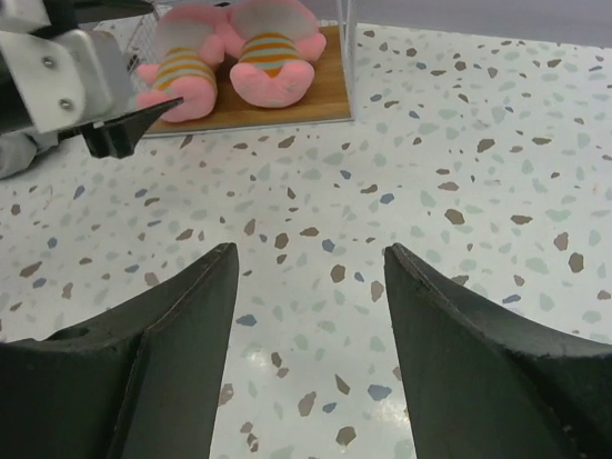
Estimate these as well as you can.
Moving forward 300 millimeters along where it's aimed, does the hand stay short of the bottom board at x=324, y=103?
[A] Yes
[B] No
A
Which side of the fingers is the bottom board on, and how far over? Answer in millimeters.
15 millimeters to the right.
